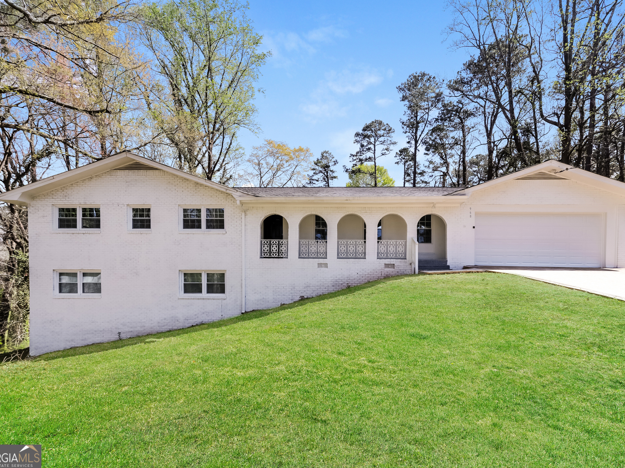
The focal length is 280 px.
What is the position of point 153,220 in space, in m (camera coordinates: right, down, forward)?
(-6.44, -0.54, 11.58)

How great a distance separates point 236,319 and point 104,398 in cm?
576

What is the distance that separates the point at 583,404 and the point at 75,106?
53.1ft

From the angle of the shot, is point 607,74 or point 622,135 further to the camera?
point 622,135

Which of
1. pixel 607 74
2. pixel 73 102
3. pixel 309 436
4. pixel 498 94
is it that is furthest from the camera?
pixel 498 94

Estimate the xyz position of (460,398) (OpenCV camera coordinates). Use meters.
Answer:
(2.03, 2.24, 3.68)

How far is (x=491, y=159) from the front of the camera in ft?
74.1

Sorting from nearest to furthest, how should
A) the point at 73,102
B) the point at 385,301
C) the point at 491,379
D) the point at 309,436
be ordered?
the point at 309,436, the point at 491,379, the point at 385,301, the point at 73,102

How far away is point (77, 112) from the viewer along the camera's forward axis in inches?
514

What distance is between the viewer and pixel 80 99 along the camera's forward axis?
11042mm

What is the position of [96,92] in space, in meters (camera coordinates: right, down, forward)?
(-9.15, -6.04, 12.15)

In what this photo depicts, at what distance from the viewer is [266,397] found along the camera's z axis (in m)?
3.99

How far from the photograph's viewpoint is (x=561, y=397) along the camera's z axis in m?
3.58

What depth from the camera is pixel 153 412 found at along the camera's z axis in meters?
3.90

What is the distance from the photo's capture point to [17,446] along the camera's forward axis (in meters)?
3.54

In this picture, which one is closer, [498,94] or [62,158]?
[62,158]

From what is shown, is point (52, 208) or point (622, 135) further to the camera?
point (622, 135)

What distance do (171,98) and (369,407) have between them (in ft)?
73.3

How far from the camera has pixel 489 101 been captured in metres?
22.7

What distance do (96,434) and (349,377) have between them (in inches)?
133

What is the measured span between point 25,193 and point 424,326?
1477cm

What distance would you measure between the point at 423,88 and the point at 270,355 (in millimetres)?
29610

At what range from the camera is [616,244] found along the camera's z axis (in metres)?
11.3
